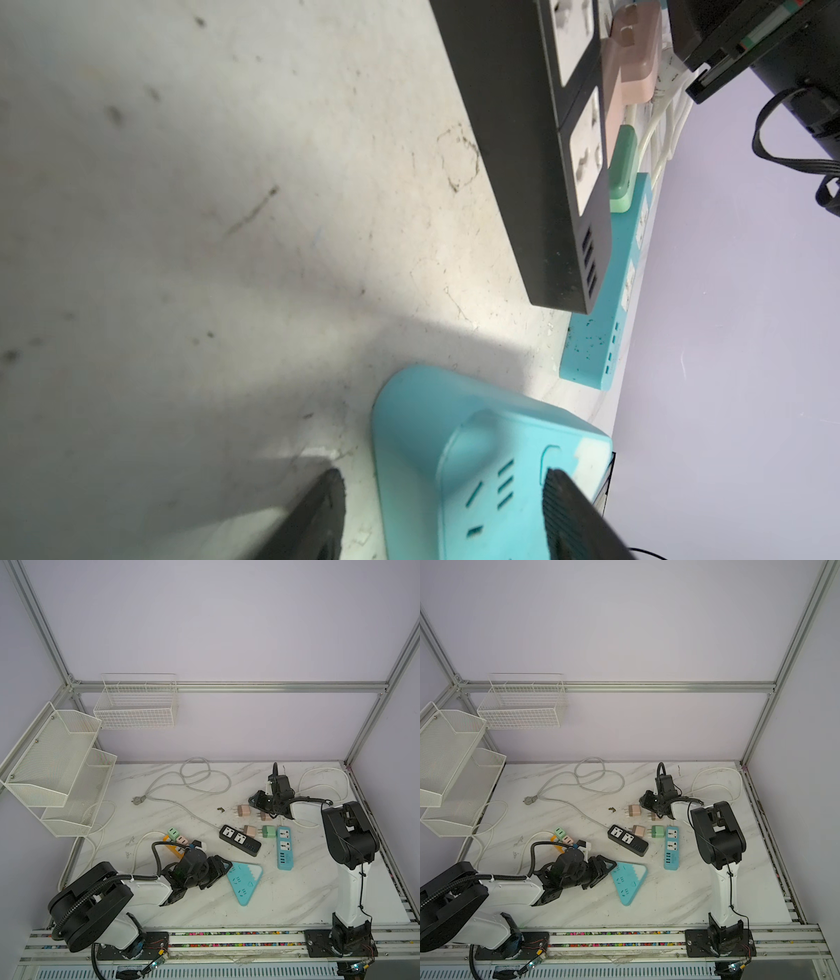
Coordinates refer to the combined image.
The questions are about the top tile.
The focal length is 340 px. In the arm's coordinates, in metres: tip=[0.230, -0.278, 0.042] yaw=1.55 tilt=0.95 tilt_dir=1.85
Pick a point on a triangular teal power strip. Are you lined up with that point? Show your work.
Triangular teal power strip: pixel (445, 444)
Going straight down, the gripper lands at: (447, 494)
Gap right in the picture ≈ -0.005 m
Gap up in the picture ≈ 0.019 m
Picture right, in the arm's axes = (cos(yaw), sin(yaw)) = (cos(1.55), sin(1.55)) = (0.021, 1.000)
Picture up, in the arm's axes = (-sin(yaw), cos(yaw)) = (-1.000, 0.021)
Move = gap right × picture right + gap up × picture up = -0.005 × (0.021, 1.000) + 0.019 × (-1.000, 0.021) = (-0.019, -0.005) m
Target = tip + move = (0.230, -0.278) + (-0.019, -0.005) = (0.211, -0.283) m
Length of the move = √((-0.019)² + (-0.005)²) = 0.01965 m
Lined up (within 0.02 m)? 0.01965 < 0.02, so yes
